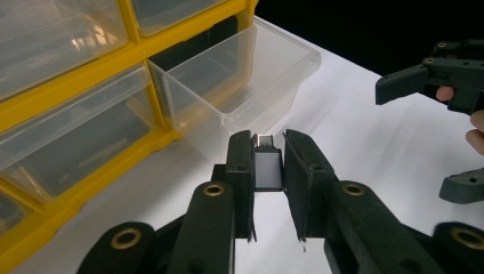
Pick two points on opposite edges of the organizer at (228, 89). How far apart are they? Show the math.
True size ~ 14.5 cm
Edge pixels: (169, 117), (319, 59)
Apparent size = sqrt((319 - 169)**2 + (117 - 59)**2) = 161 px
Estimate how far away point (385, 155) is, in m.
0.282
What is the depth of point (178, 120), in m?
0.226
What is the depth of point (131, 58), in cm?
18.0
